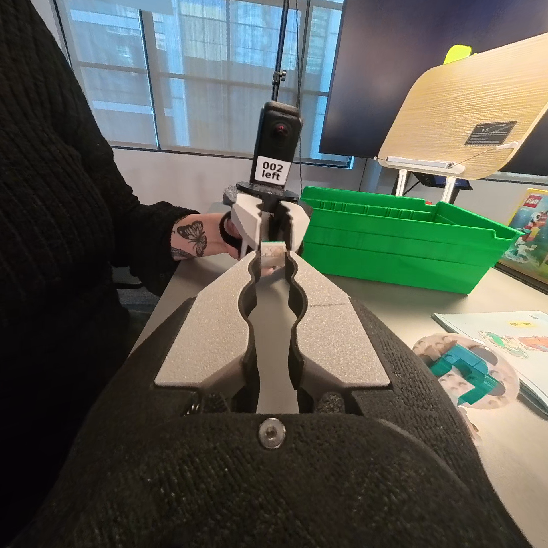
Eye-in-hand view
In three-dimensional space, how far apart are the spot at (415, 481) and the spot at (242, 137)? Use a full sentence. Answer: The straight-line distance between the spot at (415, 481) and the spot at (242, 137) is 3.024 m.
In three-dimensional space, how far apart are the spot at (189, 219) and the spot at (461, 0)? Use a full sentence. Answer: The straight-line distance between the spot at (189, 219) and the spot at (461, 0) is 1.816 m.
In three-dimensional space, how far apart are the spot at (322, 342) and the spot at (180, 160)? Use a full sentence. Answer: The straight-line distance between the spot at (322, 342) and the spot at (180, 160) is 3.031 m.
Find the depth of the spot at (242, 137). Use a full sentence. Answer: The picture puts the spot at (242, 137) at a depth of 2.592 m.
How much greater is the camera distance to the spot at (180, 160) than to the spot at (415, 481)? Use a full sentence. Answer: The spot at (180, 160) is farther from the camera than the spot at (415, 481) by 2.551 m.
